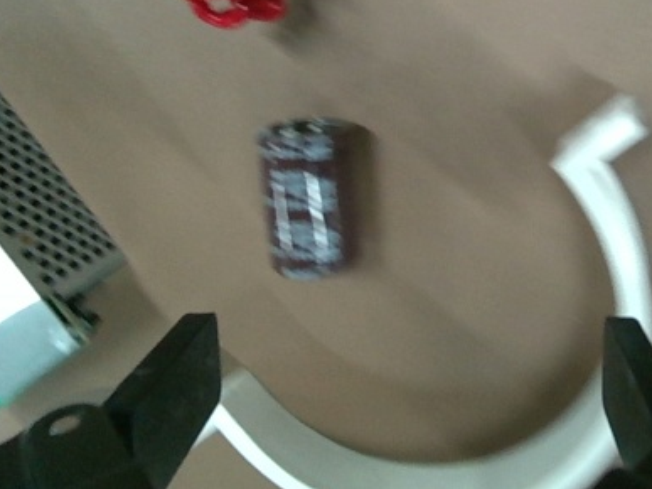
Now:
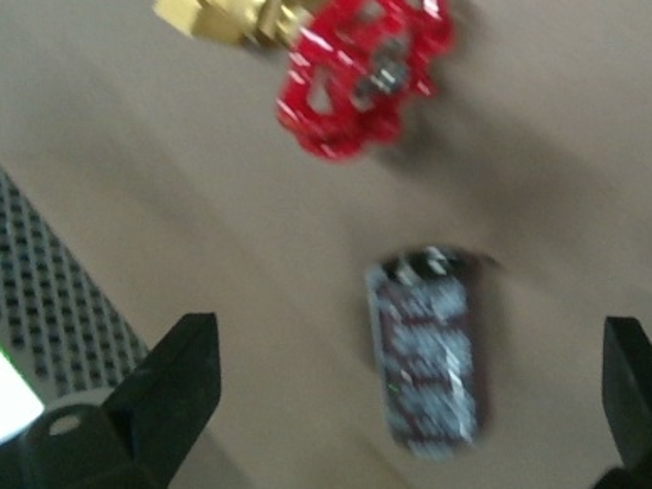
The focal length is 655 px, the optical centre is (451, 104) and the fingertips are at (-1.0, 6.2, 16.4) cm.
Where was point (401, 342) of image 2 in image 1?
[279, 186]
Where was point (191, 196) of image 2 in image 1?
[121, 71]
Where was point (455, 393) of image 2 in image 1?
[324, 230]
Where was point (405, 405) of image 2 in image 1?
[281, 238]
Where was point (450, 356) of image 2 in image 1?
[322, 202]
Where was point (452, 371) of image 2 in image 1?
[322, 214]
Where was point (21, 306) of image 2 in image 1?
out of view
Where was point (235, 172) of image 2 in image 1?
[157, 51]
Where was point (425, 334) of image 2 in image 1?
[301, 184]
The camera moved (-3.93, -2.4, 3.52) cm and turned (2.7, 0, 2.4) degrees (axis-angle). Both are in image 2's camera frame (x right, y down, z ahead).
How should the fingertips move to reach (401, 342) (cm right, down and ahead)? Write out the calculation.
Match in image 1: (279, 186)
Lens distortion: small
With the camera's turn undone = (279, 186) rotated by (-2.7, 0, -2.4) degrees = (282, 225)
Parallax in x = 282 − 401 = -119 px
Pixels from centre = 282 − 451 = -169 px
Depth = (focal length × move right − pixels from centre × move ahead) / parallax = (655 × (-3.93) − (-169) × 3.52) / (-119) = (-2574.15 − (-594.88)) / (-119) = -1979.27 / (-119) = 16.6 cm
Right of the camera = (x − centre x) × depth / focal length = (401 − 451) × 16.6 / 655 = -1.3 cm
Down from the camera = (y − centre y) × depth / focal length = (342 − 104) × 16.6 / 655 = 6.0 cm
From the fingertips = (right, down, depth) − fingertips = (-1.3, 6.0, 16.6) − (-1.0, 6.2, 16.4) = (-0.3, -0.2, 0.2) cm
Would closing now pinch that exact spot? yes
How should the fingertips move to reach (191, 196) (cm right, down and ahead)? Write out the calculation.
Match in image 1: (121, 71)
Lens distortion: small
With the camera's turn undone = (121, 71) rotated by (-2.7, 0, -2.4) degrees = (121, 116)
Parallax in y = 116 − 196 = -80 px
Pixels from centre = 116 − 104 = 12 px
Depth = (focal length × move down − pixels from centre × move ahead) / parallax = (655 × (-2.4) − 12 × 3.52) / (-80) = (-1572 − 42.24) / (-80) = -1614.24 / (-80) = 20.2 cm
Right of the camera = (x − centre x) × depth / focal length = (191 − 451) × 20.2 / 655 = -8.0 cm
Down from the camera = (y − centre y) × depth / focal length = (196 − 104) × 20.2 / 655 = 2.8 cm
From the fingertips = (right, down, depth) − fingertips = (-8.0, 2.8, 20.2) − (-1.0, 6.2, 16.4) = (-7.0, -3.4, 3.8) cm
Would closing now pinch that exact spot? no
